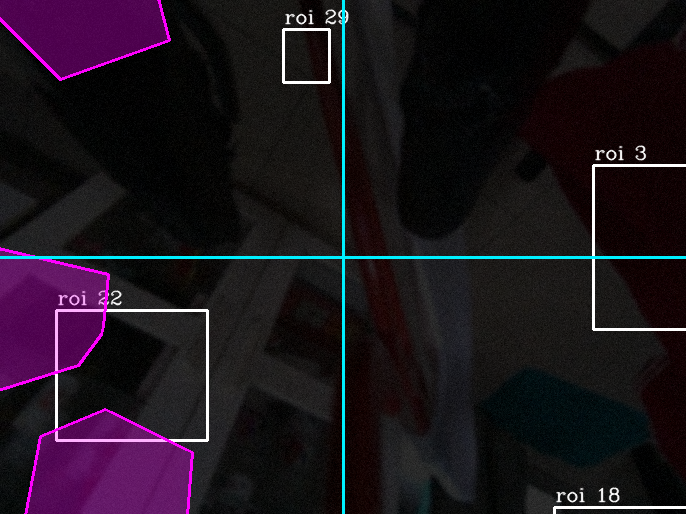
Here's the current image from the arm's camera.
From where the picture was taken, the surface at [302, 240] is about 102 centimetres away.
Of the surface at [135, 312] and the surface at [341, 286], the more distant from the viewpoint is the surface at [341, 286].
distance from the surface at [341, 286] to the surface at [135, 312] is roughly 49 centimetres
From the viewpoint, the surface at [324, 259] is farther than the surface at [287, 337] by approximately 14 centimetres.
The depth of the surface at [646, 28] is 73 centimetres.
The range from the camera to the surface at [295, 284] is 103 centimetres.
